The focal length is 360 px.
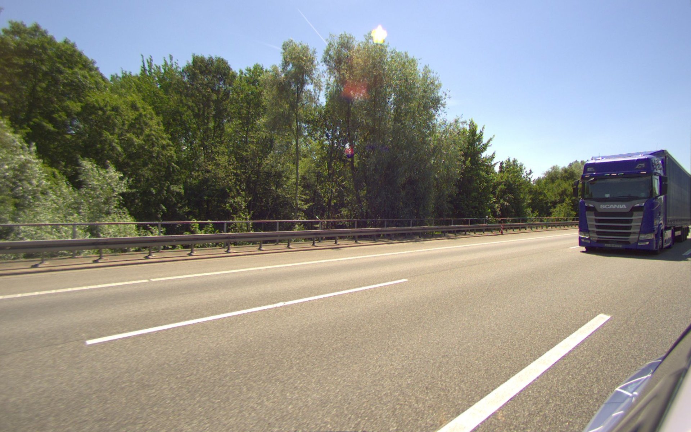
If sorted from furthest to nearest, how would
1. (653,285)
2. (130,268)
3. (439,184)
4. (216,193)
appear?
(216,193), (439,184), (130,268), (653,285)

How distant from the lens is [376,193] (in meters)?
24.9

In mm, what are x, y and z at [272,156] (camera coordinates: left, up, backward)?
(5020, 3857, -26065)

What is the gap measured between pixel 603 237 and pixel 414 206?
1266cm

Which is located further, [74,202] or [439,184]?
[439,184]

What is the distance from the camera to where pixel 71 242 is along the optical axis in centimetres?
990

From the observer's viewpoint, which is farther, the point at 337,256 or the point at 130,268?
the point at 337,256

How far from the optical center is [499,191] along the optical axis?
3466cm

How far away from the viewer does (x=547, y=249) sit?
1445 cm

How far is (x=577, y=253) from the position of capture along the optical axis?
13144mm

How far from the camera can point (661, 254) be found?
12827 mm

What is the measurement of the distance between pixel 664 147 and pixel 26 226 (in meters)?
23.4

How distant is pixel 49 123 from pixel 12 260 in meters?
17.8

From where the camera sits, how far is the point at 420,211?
1032 inches

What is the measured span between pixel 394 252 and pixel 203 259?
6.83 meters

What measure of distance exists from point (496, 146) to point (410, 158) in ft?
56.0

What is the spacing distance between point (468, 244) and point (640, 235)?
6.39m

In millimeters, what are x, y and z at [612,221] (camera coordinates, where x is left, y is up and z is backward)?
(-10491, -374, -13798)

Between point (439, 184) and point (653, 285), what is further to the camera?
point (439, 184)

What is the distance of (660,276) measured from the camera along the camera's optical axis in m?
8.24

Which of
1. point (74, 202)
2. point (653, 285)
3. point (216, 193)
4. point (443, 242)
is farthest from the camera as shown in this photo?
point (216, 193)

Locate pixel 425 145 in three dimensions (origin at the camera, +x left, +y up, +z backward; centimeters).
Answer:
(-631, 472, -2656)

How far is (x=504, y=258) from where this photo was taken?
1167cm
